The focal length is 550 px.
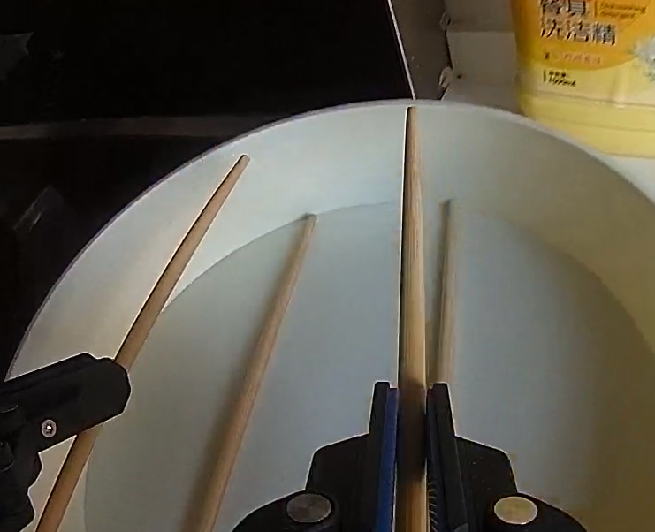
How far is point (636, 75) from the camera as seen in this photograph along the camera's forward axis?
0.229 m

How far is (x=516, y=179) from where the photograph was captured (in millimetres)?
227

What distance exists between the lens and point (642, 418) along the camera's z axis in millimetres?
173

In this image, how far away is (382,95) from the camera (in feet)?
1.103

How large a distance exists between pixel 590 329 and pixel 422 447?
123 millimetres

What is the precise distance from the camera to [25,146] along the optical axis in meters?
0.584

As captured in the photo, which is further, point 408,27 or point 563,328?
point 408,27

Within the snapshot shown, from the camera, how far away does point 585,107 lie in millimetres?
261

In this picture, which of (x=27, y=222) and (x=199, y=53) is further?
(x=199, y=53)

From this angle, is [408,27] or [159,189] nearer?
[159,189]

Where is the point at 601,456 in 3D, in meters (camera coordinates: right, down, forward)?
(0.098, 0.070, 0.171)

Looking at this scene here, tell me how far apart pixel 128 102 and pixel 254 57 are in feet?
0.568

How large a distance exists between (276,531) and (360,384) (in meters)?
0.151

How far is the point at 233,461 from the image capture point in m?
0.218

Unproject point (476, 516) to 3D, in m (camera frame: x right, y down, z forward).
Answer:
(0.023, 0.040, 0.077)

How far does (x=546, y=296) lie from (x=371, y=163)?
0.346 feet

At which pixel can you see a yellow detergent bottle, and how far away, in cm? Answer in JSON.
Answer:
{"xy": [643, 11], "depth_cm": 20.1}

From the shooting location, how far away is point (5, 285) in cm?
26.7
